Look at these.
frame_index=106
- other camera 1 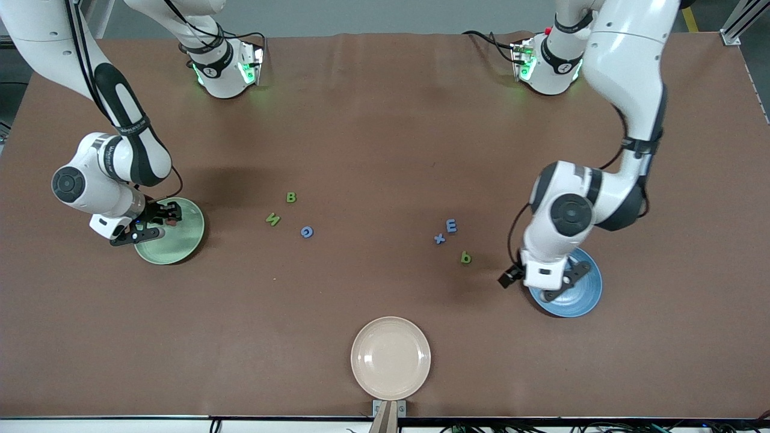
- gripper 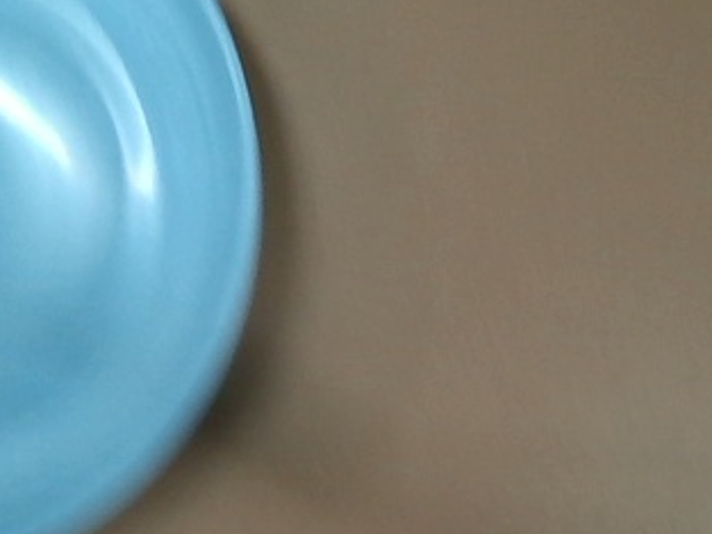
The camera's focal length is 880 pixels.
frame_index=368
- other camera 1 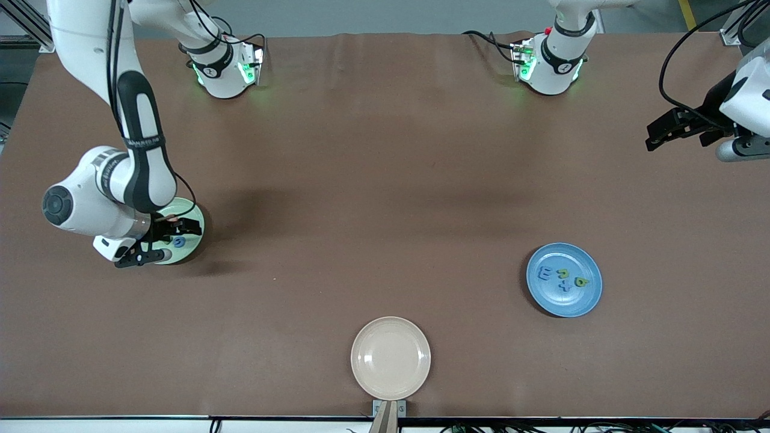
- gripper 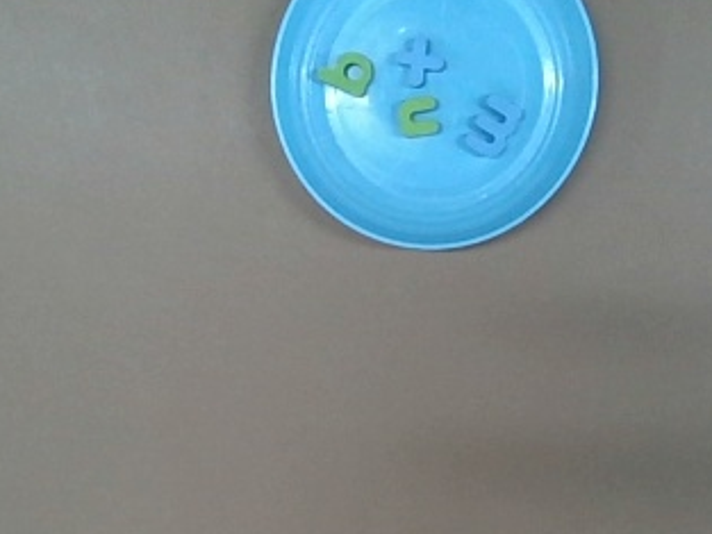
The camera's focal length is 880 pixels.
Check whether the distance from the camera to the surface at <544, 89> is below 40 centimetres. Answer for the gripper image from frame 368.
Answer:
no
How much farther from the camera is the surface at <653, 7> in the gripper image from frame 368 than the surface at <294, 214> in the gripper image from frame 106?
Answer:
33.1 centimetres
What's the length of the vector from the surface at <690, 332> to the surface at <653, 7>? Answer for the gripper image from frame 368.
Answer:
20.8 centimetres
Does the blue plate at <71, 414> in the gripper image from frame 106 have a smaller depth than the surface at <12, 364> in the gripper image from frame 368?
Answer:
yes
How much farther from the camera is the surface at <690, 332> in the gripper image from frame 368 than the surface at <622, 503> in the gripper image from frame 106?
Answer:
35.4 centimetres
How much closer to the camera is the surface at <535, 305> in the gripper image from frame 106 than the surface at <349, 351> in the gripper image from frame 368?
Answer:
35.5 centimetres
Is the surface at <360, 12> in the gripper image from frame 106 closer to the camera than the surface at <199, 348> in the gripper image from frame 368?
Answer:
yes
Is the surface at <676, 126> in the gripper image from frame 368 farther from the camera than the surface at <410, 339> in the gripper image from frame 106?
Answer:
yes
